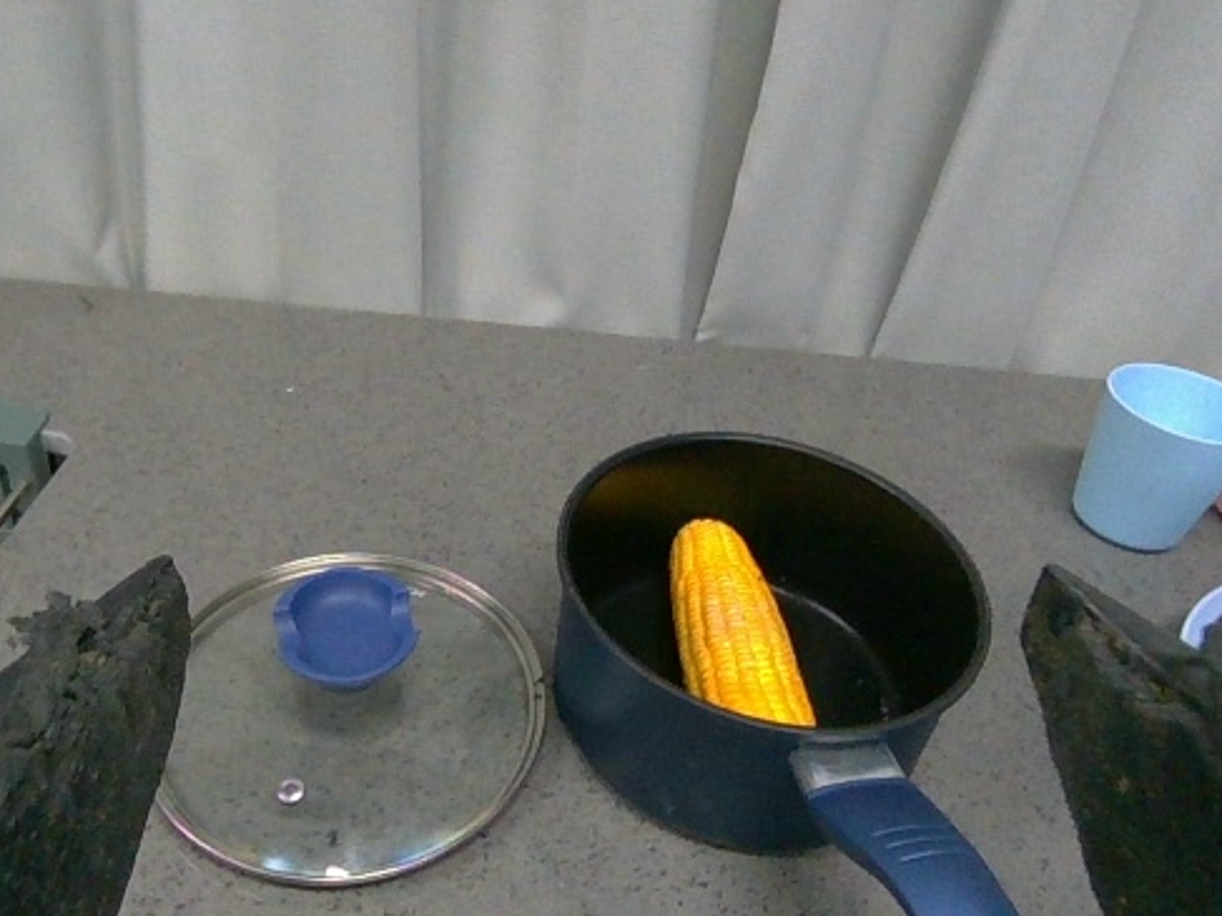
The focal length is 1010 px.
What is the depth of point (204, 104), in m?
0.650
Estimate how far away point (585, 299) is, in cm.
70.7
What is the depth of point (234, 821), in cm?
38.0
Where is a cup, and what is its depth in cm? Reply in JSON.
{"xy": [1178, 432], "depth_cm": 50.8}
